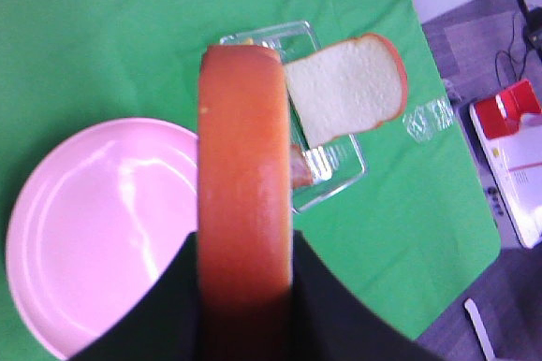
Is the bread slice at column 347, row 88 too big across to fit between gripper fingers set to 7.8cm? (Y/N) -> Y.
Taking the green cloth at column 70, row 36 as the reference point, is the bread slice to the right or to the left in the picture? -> Right.
